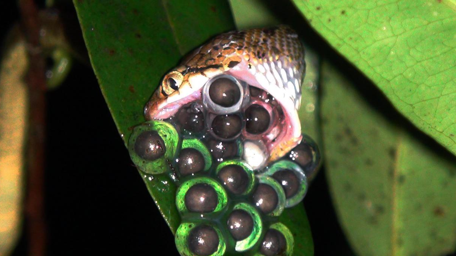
Q1. I'm wondering how far the dark embryo inside egg @ (201, 199) is from the spot at (355, 82). Use a full sentence.
A1. A string stretched from the spot at (355, 82) to the dark embryo inside egg @ (201, 199) would measure 0.028 m.

Q2. quick q: the green tinted egg capsule @ (153, 146) under 0.05 m from the cam? True or false?
A2. false

Q3. How big is the depth gap between the spot at (370, 101) and the spot at (385, 50)? Use a full sentence.
A3. The range offset of the spot at (370, 101) beyond the spot at (385, 50) is 0.021 m.

Q4. distance camera the snake
Use a full sentence.
A4. The distance from the camera to the snake is 0.068 m.

Q5. How far into the scene is the dark embryo inside egg @ (201, 199), counting from the camera? Use a full sentence.
A5. The dark embryo inside egg @ (201, 199) appears at a camera distance of 0.063 m.

Q6. Depth to the spot at (355, 82), please. Use a full sentence.
A6. The distance from the camera to the spot at (355, 82) is 0.082 m.

Q7. What's the distance to the spot at (214, 6) from the camera position? Use a full sentence.
A7. Seen from the camera, the spot at (214, 6) lies at a depth of 0.079 m.

